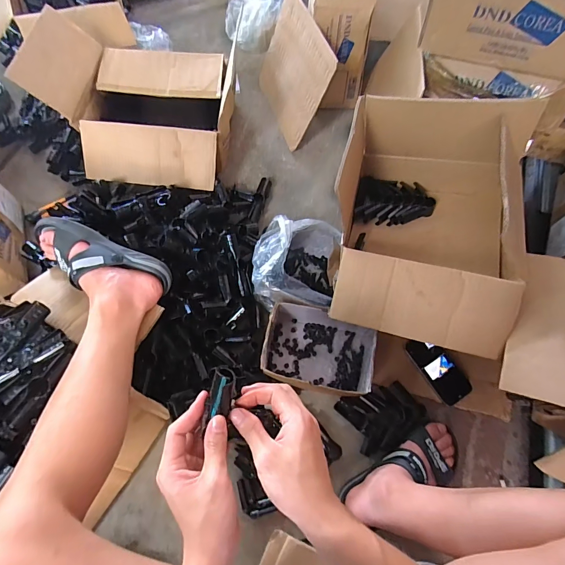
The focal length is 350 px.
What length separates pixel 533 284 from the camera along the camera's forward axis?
0.591 metres

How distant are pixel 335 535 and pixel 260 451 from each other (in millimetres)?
95

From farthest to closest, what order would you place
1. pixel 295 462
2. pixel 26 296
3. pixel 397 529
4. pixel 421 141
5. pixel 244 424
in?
pixel 421 141
pixel 26 296
pixel 397 529
pixel 244 424
pixel 295 462

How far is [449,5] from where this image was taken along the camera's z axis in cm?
64.3

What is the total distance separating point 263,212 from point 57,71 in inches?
21.96

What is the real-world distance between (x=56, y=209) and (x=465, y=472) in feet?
3.419

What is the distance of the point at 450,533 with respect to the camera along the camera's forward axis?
1.509 ft

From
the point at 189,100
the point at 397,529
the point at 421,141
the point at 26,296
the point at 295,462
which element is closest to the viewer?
the point at 295,462

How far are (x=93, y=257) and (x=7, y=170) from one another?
59.3 cm

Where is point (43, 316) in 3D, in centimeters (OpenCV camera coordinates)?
(-41.0, 5.8, 60.3)

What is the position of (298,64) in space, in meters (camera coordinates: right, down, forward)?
(0.040, -0.558, 0.900)

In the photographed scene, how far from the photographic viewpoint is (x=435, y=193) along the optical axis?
835 millimetres

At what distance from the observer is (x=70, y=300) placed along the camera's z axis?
2.179ft

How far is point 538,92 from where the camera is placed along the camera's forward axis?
0.709m

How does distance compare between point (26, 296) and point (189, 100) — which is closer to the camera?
point (26, 296)

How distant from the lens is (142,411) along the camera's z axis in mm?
642

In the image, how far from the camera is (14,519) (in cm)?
39.8

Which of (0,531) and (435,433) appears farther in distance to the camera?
(435,433)

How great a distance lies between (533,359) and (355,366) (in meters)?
0.309

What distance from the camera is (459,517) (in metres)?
0.457

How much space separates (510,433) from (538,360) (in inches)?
8.98

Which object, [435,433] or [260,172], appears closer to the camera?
[435,433]

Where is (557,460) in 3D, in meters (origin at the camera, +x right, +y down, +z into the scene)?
(0.433, 0.281, 0.554)
